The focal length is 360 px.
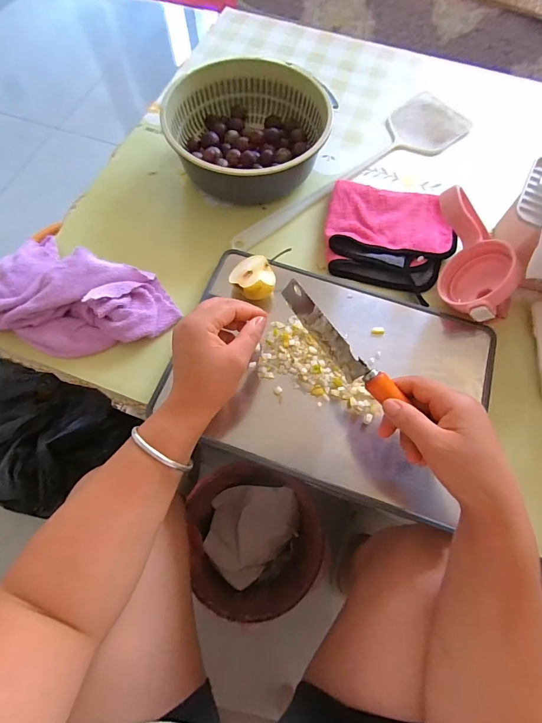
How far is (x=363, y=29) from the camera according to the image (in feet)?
3.153

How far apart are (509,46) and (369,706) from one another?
4.321ft

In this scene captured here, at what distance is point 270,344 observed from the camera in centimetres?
41.6

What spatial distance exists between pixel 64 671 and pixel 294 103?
2.265ft

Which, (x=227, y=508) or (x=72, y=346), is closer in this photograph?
(x=72, y=346)

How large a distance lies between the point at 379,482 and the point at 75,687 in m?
0.333

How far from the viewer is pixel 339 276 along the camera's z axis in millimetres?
467

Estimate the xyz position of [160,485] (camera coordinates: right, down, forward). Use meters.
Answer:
(-0.100, 0.112, 0.323)

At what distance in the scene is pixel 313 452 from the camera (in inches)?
17.26

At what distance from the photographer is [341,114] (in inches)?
23.08

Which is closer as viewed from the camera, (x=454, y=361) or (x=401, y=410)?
(x=401, y=410)

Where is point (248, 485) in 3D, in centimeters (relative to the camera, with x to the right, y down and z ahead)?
(-4.0, 22.7, 65.1)

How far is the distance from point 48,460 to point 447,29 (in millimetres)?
1338

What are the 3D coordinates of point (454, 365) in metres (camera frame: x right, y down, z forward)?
(0.218, 0.005, 0.423)

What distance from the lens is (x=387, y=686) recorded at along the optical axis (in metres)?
0.332

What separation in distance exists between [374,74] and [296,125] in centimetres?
22.1

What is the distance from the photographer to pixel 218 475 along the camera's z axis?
0.598 meters

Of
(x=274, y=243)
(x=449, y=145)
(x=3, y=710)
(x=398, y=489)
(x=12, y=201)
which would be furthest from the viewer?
(x=12, y=201)

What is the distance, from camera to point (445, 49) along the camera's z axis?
916 millimetres

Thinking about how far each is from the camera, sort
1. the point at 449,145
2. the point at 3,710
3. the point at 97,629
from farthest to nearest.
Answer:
the point at 449,145
the point at 97,629
the point at 3,710

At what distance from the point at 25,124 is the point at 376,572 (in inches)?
67.11

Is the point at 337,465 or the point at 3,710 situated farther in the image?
the point at 337,465

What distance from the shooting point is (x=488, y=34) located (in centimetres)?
87.5
